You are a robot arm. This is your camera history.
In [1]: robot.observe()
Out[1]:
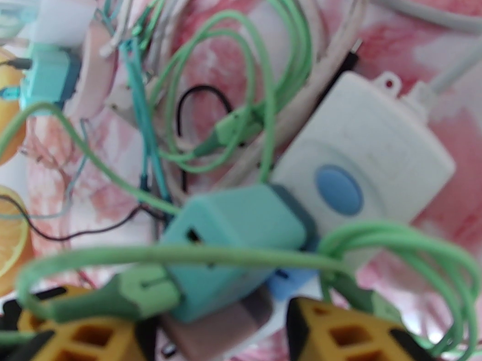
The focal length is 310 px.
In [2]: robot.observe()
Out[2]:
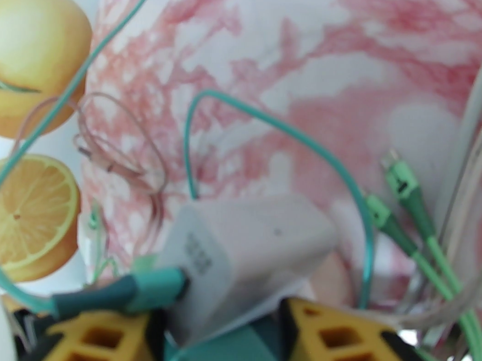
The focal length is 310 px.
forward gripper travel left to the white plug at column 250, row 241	0.008 m
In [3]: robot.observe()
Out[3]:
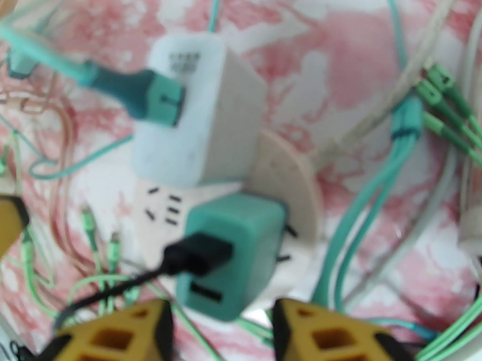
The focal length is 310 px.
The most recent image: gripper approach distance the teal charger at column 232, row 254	0.010 m
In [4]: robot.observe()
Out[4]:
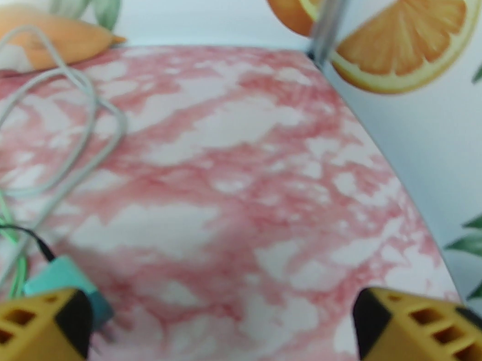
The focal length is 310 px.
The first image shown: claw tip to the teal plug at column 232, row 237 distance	0.033 m
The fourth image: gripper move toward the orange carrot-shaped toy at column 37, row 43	0.207 m left, 0.081 m up, 0.244 m forward
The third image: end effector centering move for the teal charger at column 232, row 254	0.001 m right, 0.019 m up
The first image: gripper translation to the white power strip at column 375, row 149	0.043 m right, 0.051 m up, 0.019 m forward
